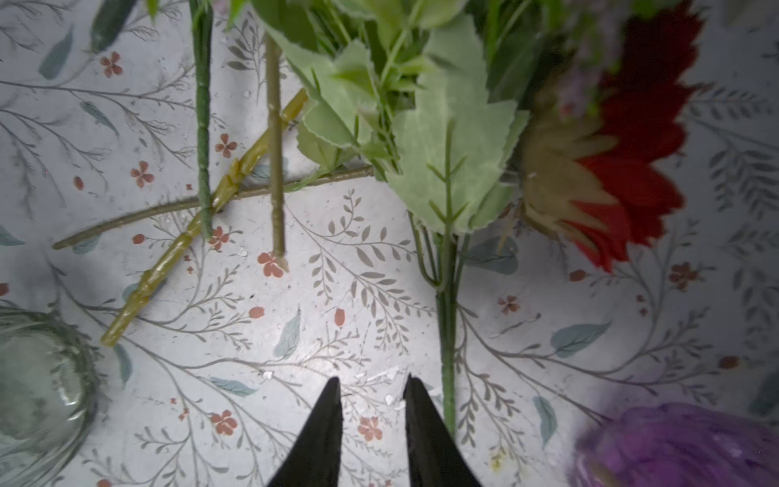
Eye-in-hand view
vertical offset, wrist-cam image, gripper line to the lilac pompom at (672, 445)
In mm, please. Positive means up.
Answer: -56
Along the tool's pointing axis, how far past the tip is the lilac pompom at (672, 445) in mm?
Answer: 13
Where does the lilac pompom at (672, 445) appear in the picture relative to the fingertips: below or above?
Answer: below
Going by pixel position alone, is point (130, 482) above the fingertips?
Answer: no
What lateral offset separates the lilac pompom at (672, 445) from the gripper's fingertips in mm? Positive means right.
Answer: 145
